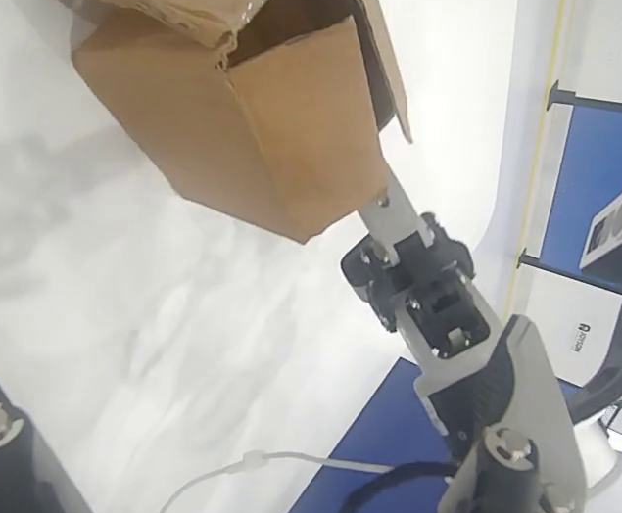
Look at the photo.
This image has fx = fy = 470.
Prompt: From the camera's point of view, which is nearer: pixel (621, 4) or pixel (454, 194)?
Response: Pixel (454, 194).

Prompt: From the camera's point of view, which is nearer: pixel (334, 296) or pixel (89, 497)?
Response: Pixel (89, 497).

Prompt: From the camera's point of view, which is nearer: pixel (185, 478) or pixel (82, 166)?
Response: Pixel (82, 166).

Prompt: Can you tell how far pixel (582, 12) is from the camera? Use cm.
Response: 280.3 cm.

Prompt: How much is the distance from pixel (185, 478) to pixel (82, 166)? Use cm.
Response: 23.4 cm.

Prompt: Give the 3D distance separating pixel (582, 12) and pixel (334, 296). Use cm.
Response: 315.7 cm.

